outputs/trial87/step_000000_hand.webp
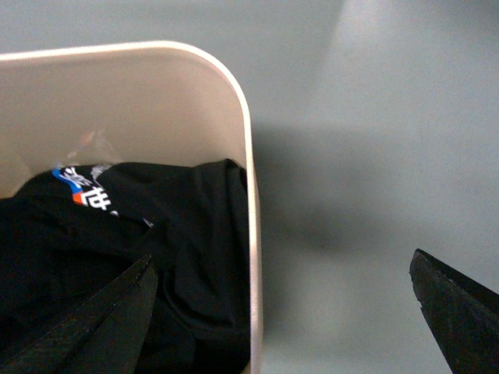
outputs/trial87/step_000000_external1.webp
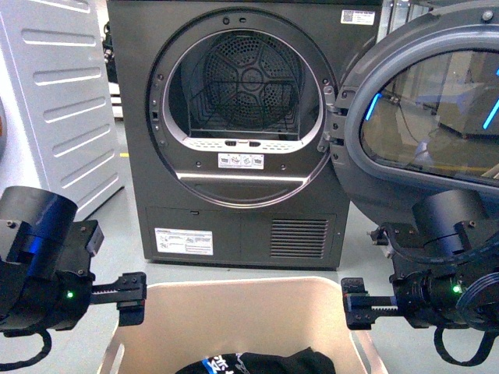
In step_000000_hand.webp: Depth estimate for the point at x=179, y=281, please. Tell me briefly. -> Maybe 0.286 m.
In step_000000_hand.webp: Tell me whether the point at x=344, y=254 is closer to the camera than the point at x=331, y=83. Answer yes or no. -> yes
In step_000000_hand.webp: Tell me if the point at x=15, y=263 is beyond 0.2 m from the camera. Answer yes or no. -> yes
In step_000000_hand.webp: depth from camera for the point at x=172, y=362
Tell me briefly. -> Estimated at 0.285 m.
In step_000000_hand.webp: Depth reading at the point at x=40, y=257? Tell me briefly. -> Close to 0.324 m.
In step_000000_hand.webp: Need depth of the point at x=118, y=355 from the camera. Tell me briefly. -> I'd say 0.079 m.
